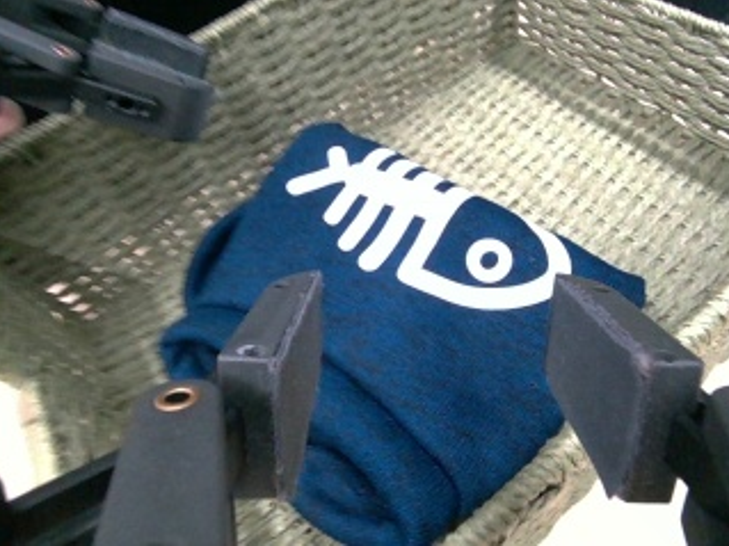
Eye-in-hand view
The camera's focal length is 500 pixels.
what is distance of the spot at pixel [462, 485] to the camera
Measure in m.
0.178

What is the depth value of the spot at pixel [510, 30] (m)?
0.376

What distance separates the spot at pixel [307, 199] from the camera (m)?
0.271

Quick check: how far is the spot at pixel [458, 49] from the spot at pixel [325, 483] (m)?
0.306

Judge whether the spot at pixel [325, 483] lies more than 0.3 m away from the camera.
No

